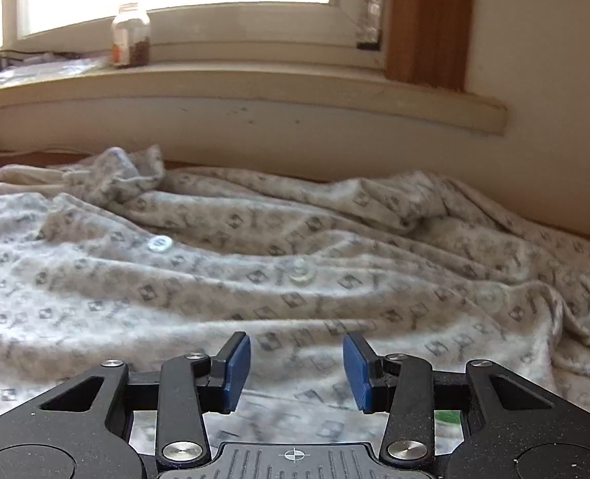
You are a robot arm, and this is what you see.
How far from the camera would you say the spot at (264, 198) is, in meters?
That's 0.281 meters.
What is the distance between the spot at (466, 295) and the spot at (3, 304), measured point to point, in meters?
About 0.296 meters apart.
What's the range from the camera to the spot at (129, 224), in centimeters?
The camera is 25.8 centimeters from the spot at (129, 224).
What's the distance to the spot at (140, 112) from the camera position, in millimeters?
The spot at (140, 112) sits about 409 millimeters away.
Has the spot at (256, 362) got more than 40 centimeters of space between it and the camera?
No.
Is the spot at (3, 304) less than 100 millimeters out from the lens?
No.
